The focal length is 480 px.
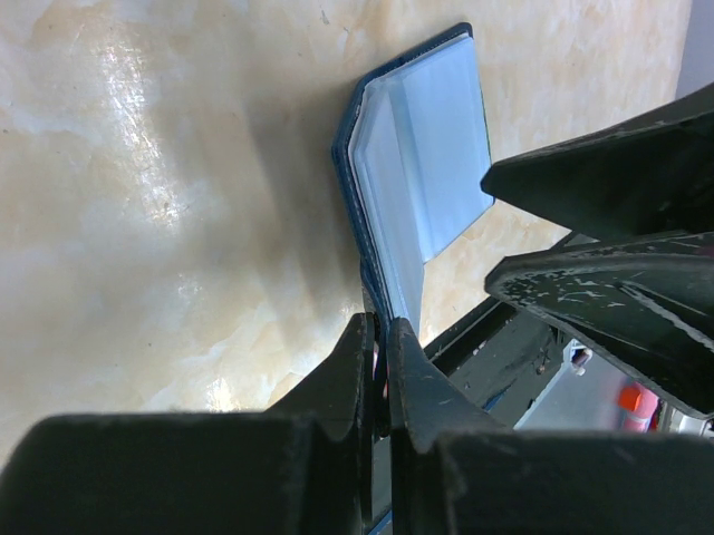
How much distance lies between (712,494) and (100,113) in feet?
0.49

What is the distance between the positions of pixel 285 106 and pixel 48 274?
0.09 meters

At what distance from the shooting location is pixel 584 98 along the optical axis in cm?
37.5

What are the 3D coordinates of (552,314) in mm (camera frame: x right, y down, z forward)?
(59, 14, 142)

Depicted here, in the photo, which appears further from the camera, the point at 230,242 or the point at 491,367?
the point at 491,367

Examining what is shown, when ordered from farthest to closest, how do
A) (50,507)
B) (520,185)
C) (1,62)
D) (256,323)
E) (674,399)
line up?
(256,323) → (520,185) → (674,399) → (1,62) → (50,507)

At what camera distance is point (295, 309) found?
203 mm

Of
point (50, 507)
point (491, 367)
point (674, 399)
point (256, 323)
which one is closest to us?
point (50, 507)

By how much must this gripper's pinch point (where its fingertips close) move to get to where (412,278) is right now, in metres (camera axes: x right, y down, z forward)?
(0.017, -0.015, 0.058)

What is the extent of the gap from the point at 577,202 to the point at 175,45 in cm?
14.3

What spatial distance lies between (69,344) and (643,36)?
0.53 m

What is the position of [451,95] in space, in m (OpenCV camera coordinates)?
(0.046, -0.083, 0.230)

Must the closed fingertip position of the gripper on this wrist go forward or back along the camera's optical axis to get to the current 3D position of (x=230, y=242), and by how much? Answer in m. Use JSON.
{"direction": "forward", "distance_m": 0.024}

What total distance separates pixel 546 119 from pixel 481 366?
0.598ft

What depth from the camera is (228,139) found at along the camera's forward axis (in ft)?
0.53

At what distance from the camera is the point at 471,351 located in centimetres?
33.6

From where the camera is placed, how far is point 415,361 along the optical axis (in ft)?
0.34

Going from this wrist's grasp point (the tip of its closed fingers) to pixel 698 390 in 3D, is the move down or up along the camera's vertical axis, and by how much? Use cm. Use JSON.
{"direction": "down", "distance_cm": 1.9}

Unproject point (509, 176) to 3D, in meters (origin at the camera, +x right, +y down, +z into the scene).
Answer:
(0.054, -0.032, 0.168)

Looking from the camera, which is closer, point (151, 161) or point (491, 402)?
point (151, 161)

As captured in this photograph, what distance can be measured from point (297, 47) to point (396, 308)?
10.0 cm

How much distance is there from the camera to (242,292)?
0.18m

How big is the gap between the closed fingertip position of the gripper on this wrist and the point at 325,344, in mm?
79

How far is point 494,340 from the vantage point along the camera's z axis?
35.5 cm

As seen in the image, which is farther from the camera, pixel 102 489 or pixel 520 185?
pixel 520 185

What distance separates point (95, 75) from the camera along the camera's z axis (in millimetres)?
130

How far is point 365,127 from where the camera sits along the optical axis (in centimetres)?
16.4
